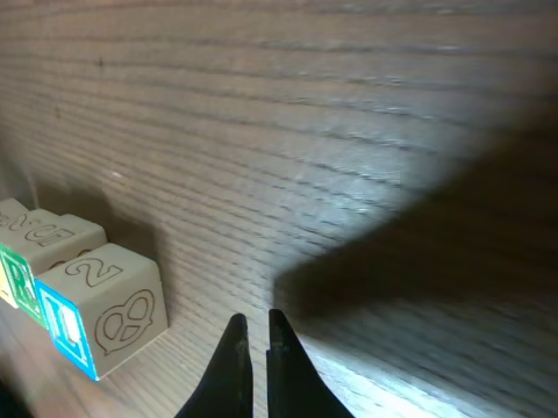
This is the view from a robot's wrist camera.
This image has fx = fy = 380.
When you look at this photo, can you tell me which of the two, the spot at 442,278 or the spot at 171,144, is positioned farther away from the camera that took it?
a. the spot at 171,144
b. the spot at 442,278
a. the spot at 171,144
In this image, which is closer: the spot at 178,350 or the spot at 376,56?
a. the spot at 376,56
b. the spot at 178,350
a. the spot at 376,56
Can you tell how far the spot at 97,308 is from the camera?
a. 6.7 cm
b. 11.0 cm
b. 11.0 cm
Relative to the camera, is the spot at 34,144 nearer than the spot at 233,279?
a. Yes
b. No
b. No
